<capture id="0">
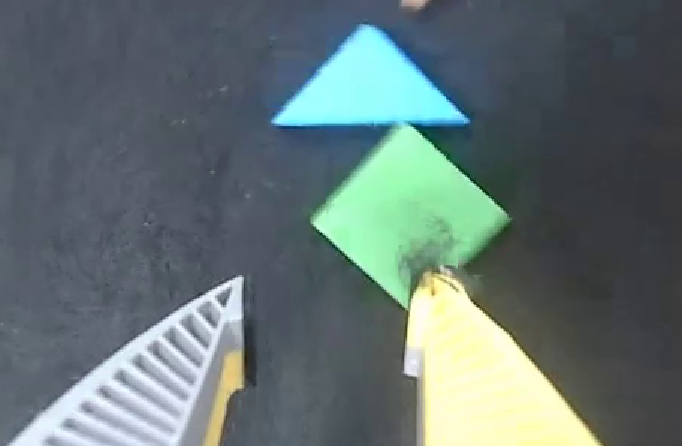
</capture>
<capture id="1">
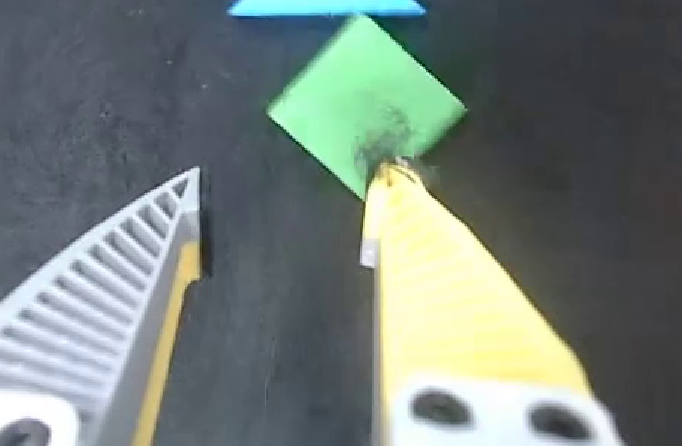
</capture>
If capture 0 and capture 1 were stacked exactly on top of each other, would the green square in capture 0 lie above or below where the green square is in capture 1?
below
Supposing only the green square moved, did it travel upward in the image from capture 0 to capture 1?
yes
